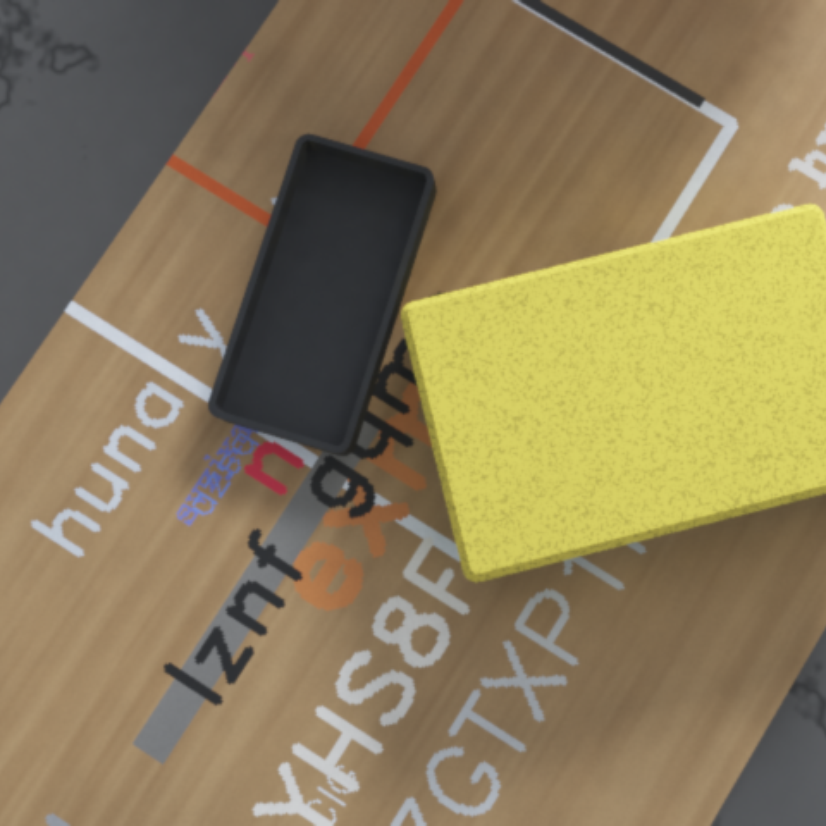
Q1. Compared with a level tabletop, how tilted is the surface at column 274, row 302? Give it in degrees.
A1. 0

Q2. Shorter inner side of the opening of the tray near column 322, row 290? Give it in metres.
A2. 0.035

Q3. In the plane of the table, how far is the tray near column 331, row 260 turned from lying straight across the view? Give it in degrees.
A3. 73

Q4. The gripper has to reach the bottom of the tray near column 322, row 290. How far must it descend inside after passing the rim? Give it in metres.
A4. 0.008

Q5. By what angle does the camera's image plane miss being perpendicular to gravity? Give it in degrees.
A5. 9

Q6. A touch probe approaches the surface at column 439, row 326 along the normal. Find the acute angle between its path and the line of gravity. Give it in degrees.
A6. 0

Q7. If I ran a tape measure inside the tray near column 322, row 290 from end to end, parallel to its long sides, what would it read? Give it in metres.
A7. 0.077

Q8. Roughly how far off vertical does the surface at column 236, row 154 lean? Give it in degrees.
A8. 90

